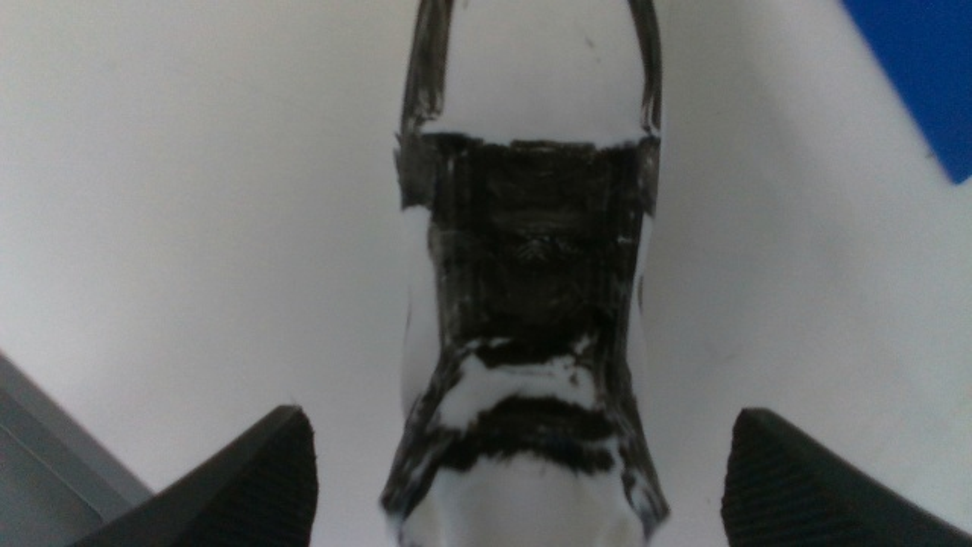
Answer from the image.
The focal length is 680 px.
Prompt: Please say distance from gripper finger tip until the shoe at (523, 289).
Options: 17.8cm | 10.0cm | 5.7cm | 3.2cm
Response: 3.2cm

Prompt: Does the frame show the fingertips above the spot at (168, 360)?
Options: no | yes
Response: no

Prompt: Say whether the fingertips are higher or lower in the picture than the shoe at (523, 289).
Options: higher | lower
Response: lower

